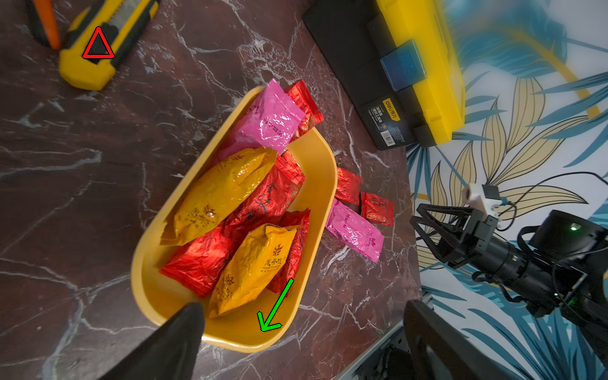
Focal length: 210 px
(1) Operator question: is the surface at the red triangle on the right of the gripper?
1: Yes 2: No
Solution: 2
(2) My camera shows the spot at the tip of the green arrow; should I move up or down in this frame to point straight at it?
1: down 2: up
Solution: 1
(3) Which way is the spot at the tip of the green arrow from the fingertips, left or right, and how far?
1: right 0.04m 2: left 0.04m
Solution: 2
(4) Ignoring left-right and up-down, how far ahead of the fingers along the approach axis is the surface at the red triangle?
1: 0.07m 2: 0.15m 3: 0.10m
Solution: 2
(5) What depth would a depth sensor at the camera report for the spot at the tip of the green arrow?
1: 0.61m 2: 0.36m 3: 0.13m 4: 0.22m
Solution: 4
